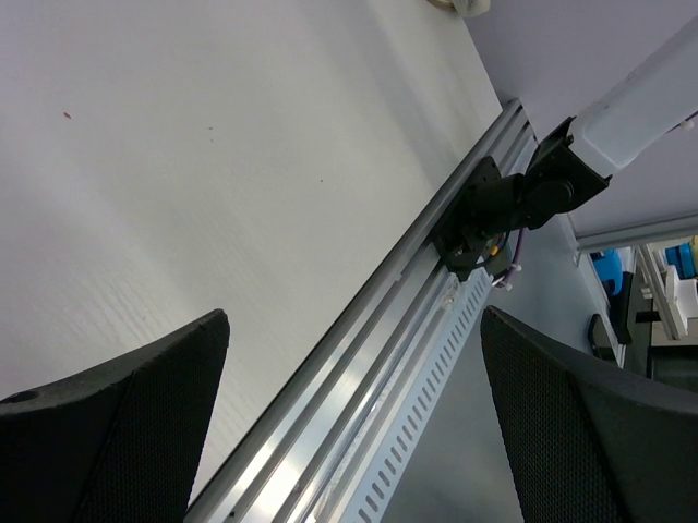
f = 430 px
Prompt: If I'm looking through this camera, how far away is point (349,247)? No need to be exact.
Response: 14 in

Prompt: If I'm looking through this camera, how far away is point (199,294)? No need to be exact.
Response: 10 in

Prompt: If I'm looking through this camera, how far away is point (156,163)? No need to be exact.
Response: 10 in

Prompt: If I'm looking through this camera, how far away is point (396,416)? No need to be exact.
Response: 15 in

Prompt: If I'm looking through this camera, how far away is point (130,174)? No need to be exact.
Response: 10 in

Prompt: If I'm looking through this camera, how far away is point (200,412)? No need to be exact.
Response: 5 in

